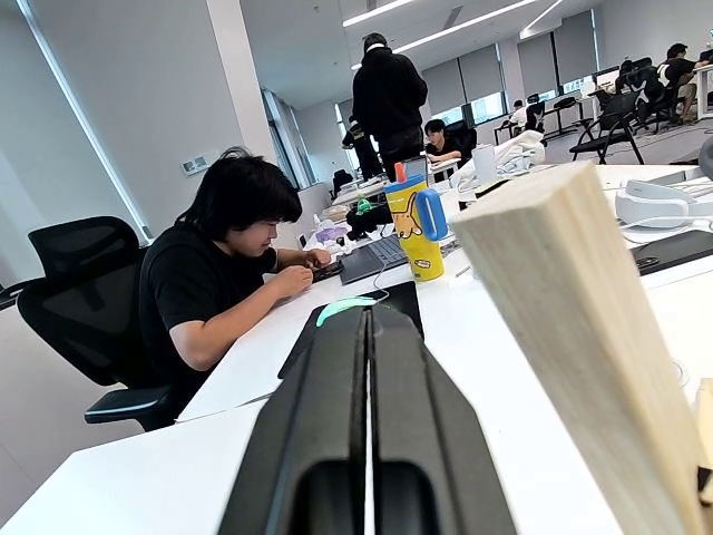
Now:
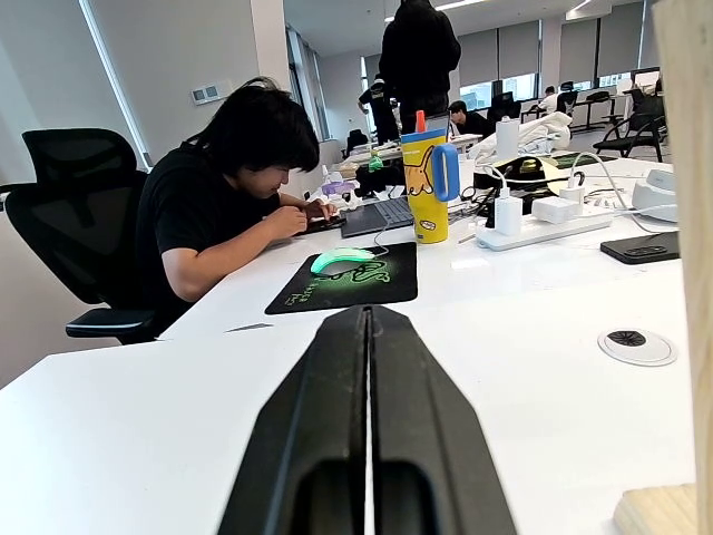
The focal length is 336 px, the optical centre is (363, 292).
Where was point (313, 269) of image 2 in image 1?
[319, 323]
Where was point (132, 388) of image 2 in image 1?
[160, 479]
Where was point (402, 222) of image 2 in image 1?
[398, 261]
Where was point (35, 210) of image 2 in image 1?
[46, 303]
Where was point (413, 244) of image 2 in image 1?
[412, 283]
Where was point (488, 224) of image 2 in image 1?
hidden
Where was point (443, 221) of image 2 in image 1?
[437, 258]
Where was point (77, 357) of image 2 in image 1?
[102, 450]
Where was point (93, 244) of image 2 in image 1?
[104, 327]
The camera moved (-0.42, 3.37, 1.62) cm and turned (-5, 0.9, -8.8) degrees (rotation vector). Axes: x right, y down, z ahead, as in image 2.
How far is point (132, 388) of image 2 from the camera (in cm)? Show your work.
Same point in image 1: (160, 479)
Lens distortion: small
Corrected for the turn = (160, 479) rotated by (5, -0.9, 8.8) degrees = (138, 412)
Parallax in y = 412 - 388 = 24 px
Pixels from centre = 412 - 292 = 120 px
Depth = (focal length * move down - pixels from centre * move ahead) / parallax = (336 * 3.37 - 120 * 1.62) / 24 = (1132.32 - 194.4) / 24 = 937.92 / 24 = 39.1 cm
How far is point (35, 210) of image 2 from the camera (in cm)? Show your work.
Same point in image 1: (46, 303)
Lens distortion: small
Corrected for the turn = (46, 303) rotated by (5, -0.9, 8.8) degrees = (38, 224)
Parallax in y = 224 - 210 = 14 px
Pixels from centre = 224 - 292 = -68 px
Depth = (focal length * move down - pixels from centre * move ahead) / parallax = (336 * 3.37 - (-68) * 1.62) / 14 = (1132.32 - (-110.16)) / 14 = 1242.48 / 14 = 88.7 cm
